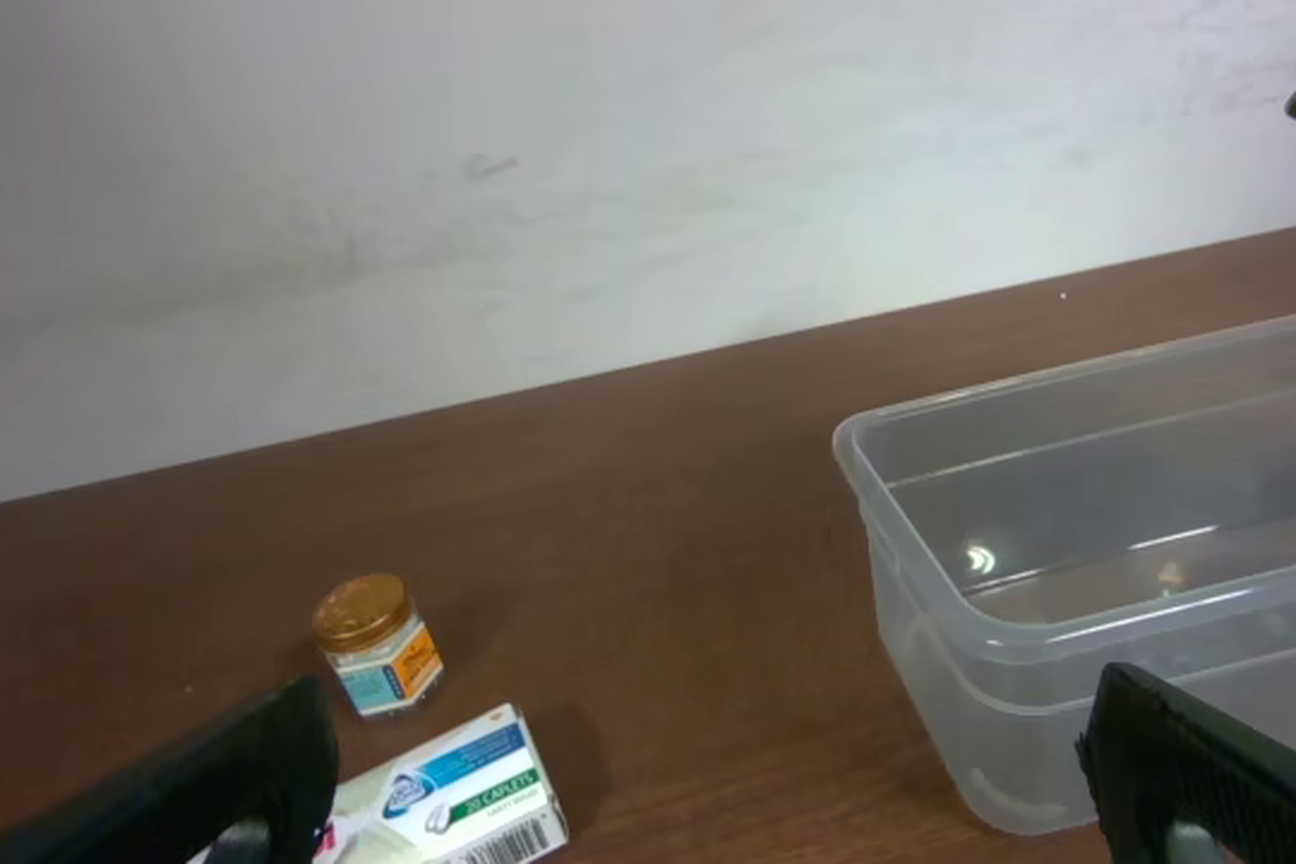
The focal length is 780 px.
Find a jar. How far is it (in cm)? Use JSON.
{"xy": [366, 625], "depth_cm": 31.4}
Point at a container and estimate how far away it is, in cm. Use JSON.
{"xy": [1160, 507], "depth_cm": 34.5}
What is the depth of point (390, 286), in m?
0.56
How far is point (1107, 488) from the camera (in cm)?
33.5
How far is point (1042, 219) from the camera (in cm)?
63.3
